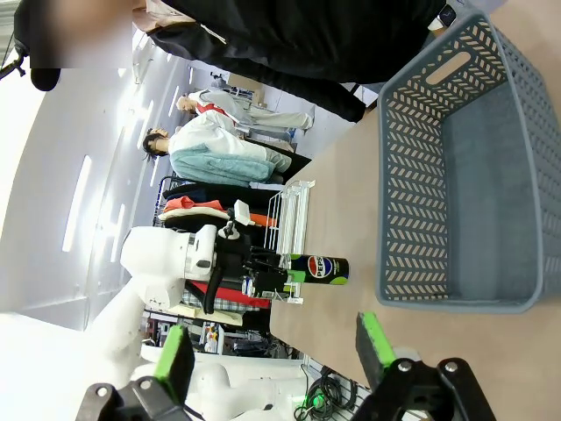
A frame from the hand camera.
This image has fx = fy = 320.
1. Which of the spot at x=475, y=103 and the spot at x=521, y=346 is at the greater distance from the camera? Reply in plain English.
Given the spot at x=475, y=103 and the spot at x=521, y=346, the farther one from the lens is the spot at x=475, y=103.
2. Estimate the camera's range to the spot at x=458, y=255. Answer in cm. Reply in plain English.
The depth of the spot at x=458, y=255 is 42.9 centimeters.
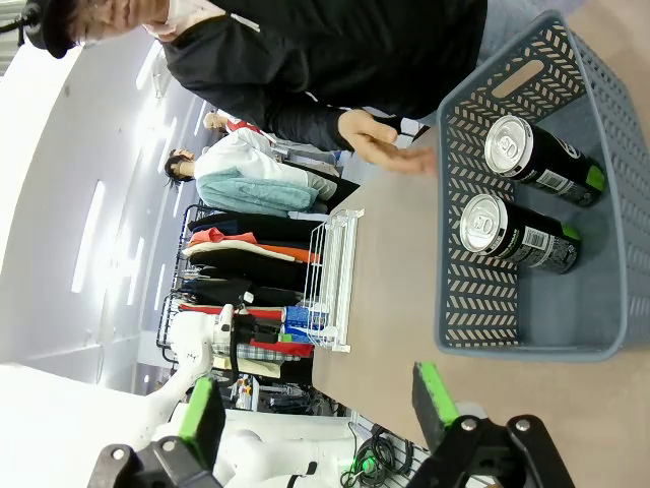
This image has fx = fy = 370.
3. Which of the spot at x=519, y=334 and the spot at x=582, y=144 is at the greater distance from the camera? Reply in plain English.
Given the spot at x=519, y=334 and the spot at x=582, y=144, the farther one from the lens is the spot at x=519, y=334.
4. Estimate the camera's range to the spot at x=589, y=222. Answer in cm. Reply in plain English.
The depth of the spot at x=589, y=222 is 35.8 centimeters.
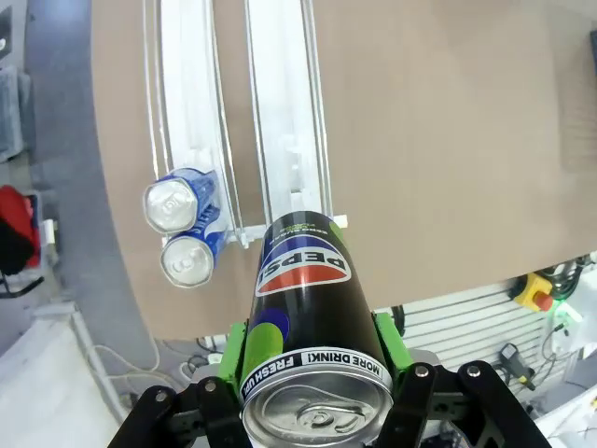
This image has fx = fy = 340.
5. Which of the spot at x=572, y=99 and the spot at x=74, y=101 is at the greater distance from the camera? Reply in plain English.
Given the spot at x=572, y=99 and the spot at x=74, y=101, the farther one from the lens is the spot at x=74, y=101.
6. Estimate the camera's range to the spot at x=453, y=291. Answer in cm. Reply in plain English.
The depth of the spot at x=453, y=291 is 50.9 centimeters.
